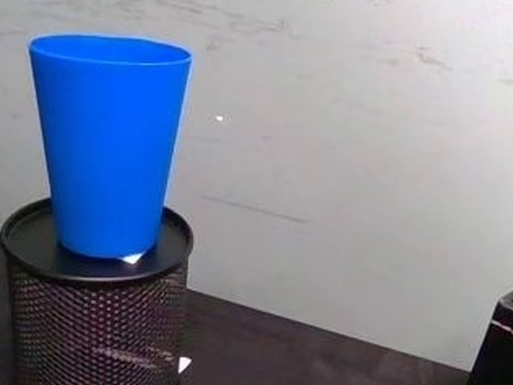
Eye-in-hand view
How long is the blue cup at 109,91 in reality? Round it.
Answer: 4 in.
